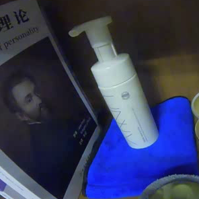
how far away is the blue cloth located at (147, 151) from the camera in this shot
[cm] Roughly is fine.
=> 24 cm
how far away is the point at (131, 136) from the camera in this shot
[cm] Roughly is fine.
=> 25 cm
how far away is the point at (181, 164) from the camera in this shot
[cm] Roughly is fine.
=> 20 cm
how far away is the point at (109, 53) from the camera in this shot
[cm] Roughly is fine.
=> 22 cm
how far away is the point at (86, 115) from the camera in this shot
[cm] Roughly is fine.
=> 32 cm
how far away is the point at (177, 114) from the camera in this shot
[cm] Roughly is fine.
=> 28 cm
